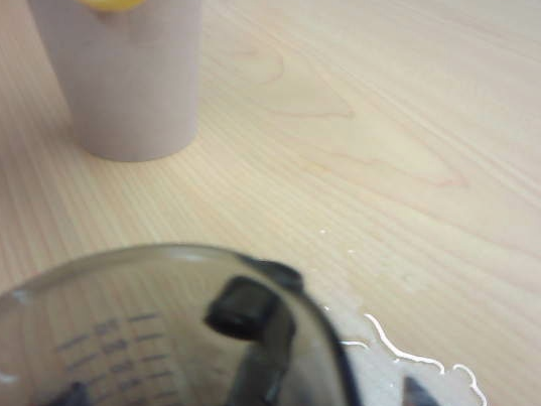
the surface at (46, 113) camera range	22.8 centimeters.
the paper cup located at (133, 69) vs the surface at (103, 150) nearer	The paper cup located at (133, 69).
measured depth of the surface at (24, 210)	17.4 centimeters.
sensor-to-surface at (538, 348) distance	13.4 centimeters.
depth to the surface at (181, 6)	16.3 centimeters.
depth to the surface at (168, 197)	18.2 centimeters.
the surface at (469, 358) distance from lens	13.1 centimeters.
